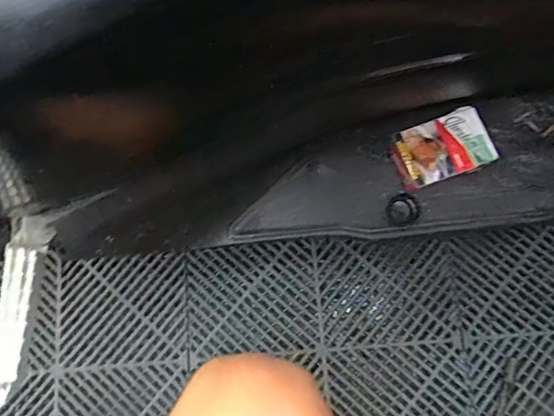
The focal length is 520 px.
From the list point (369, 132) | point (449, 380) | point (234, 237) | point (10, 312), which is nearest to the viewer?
point (10, 312)

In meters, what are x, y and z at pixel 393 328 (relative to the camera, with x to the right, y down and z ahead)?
(0.171, 0.177, 0.756)

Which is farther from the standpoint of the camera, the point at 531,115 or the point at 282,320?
the point at 282,320

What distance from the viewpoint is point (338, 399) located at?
2.430 ft

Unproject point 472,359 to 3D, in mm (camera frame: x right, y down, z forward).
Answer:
(277, 215, 729)

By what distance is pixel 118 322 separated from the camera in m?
0.791

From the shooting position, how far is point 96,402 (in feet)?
2.512

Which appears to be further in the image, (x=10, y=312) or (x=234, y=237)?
(x=234, y=237)

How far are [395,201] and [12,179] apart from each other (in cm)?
31.7

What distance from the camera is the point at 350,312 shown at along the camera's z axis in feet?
2.519

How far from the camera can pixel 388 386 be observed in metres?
0.737

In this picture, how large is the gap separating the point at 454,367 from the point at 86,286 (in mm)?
561

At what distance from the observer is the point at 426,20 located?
61.1cm

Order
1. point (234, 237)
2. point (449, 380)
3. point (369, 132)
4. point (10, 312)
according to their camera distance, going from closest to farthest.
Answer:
point (10, 312)
point (234, 237)
point (369, 132)
point (449, 380)

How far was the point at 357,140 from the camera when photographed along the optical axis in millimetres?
510

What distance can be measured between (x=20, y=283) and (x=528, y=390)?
679 mm

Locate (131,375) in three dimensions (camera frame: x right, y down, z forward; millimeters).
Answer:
(-214, 247, 770)

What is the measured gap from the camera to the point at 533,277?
75.3 centimetres

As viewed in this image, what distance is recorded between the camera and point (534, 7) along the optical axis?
42.1cm

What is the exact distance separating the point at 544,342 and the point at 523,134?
372mm

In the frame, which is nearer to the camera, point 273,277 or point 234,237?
point 234,237

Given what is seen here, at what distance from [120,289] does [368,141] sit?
0.485 meters

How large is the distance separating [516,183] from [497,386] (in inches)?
14.02
